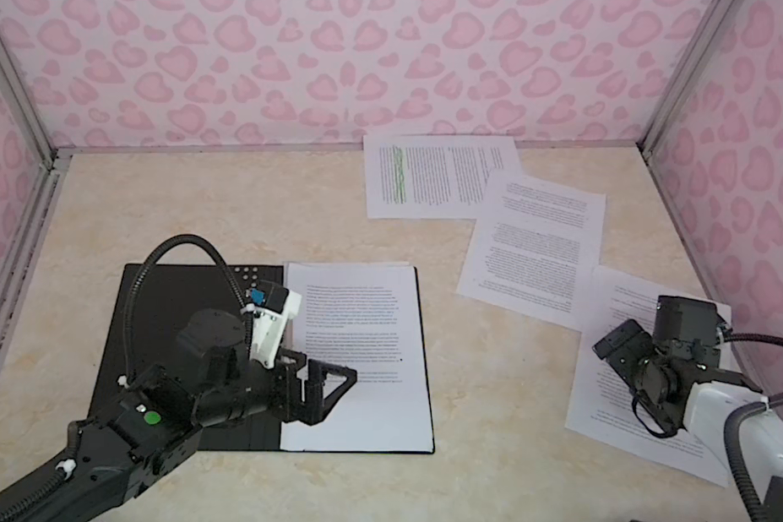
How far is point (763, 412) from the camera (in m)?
0.558
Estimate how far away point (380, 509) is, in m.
0.819
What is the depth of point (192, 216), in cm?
113.6
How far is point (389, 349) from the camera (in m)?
0.961
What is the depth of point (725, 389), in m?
0.600
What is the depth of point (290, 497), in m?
0.830
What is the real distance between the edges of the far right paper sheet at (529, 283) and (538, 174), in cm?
23.9
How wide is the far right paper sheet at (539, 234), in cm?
22.1
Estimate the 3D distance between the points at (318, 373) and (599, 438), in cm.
45.9
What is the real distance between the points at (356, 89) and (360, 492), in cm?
67.9
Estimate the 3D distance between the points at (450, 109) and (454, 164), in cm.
10.5
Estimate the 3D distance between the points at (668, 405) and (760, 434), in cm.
13.5
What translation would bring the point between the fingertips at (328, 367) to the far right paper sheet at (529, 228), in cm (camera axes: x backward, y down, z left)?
-33.2, -15.8, -36.0
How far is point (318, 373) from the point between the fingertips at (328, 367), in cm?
10.1
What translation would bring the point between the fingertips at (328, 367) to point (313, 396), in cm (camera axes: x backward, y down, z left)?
10.3, 0.4, 1.7
